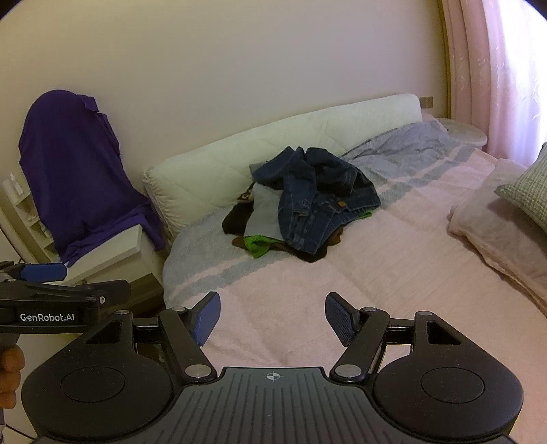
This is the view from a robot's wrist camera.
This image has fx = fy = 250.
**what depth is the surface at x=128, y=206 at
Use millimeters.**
937mm

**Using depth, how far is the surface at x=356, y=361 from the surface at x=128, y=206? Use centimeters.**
108.0cm

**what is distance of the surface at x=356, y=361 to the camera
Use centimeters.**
6.1cm

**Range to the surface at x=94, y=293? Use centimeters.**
12.4cm

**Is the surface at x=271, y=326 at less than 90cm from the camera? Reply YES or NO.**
YES

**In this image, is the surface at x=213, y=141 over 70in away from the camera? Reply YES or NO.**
NO

